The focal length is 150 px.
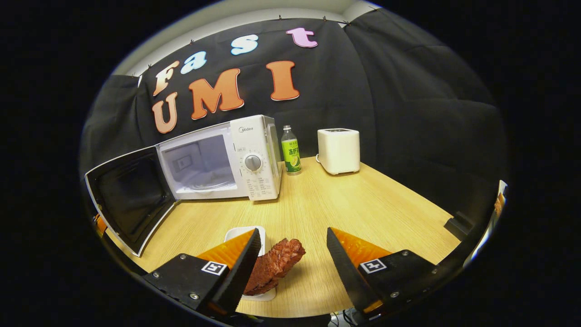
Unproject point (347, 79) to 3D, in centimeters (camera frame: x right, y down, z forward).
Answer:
(32.3, -56.9, 63.8)

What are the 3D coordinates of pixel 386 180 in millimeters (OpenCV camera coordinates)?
(297, 48, 380)

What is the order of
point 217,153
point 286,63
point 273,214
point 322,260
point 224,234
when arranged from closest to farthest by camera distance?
point 322,260 < point 224,234 < point 273,214 < point 217,153 < point 286,63

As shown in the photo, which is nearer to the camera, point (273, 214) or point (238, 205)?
point (273, 214)

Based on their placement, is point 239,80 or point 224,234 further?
point 239,80

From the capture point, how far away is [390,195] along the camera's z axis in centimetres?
30.5

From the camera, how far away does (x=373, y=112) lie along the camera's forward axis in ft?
2.327

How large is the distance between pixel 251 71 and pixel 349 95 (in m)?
0.570

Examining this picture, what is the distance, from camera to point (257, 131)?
31.4 cm

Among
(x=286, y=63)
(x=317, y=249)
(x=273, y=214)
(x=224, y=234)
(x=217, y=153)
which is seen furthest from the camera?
(x=286, y=63)

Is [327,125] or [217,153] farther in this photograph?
[327,125]

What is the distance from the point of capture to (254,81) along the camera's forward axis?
63.3 cm

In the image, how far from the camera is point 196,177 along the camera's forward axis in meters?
0.443

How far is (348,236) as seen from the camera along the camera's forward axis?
0.114 m

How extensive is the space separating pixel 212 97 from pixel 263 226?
0.800 metres

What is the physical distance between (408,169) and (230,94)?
42.69 inches

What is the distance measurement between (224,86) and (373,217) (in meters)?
0.918

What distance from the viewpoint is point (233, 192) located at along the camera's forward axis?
1.369 ft

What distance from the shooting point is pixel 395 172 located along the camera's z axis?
679 mm

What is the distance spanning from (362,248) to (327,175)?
0.424 m

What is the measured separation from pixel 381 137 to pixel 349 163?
1.513ft

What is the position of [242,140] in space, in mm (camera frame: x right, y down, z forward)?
(-117, -72, 320)

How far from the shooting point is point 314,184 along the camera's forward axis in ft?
1.489
